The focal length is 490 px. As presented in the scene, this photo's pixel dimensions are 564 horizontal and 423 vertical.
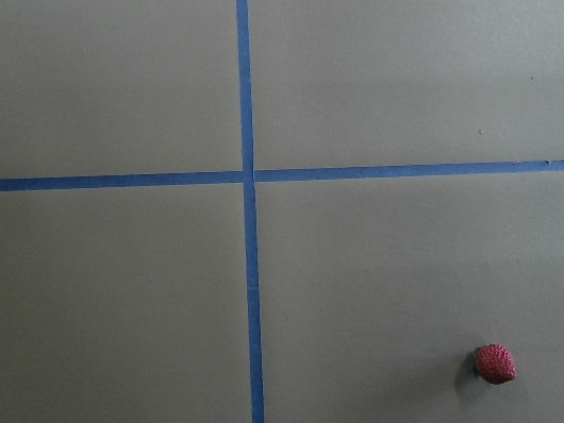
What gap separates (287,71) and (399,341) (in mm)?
248

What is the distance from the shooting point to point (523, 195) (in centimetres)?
42.7

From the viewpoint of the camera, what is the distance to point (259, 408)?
1.317ft

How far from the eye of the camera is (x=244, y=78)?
1.388 ft

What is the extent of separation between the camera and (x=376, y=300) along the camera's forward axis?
0.413m

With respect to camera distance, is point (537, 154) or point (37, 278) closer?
point (37, 278)

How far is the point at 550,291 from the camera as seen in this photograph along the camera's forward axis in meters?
0.421

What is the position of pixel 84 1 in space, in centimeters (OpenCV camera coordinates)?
(-16.8, -17.9, 42.2)

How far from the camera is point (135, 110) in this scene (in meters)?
0.416

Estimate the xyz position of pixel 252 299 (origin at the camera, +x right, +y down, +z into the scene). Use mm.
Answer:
(-24, 72, 408)

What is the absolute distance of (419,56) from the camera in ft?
1.421

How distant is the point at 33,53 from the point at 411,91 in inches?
12.70

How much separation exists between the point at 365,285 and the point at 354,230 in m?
0.047

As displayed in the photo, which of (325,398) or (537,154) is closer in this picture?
(325,398)

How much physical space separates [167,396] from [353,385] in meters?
0.150

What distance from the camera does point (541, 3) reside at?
443 mm

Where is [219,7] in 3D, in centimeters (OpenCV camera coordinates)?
(-5.4, -17.7, 42.7)

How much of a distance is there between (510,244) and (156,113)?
32.2 cm

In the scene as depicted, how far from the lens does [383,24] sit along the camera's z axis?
434mm

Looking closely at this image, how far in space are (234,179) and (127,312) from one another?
138 mm
